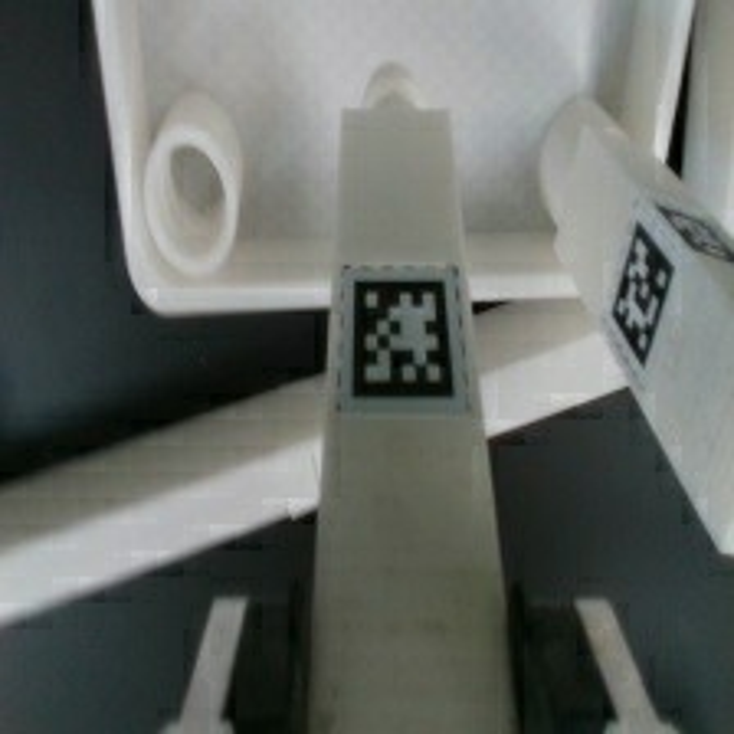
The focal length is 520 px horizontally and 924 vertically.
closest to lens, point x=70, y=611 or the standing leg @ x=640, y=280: the standing leg @ x=640, y=280
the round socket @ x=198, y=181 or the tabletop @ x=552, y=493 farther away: the tabletop
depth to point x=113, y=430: 25.2 cm
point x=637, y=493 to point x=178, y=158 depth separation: 9.7 cm
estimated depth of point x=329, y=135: 22.0 cm
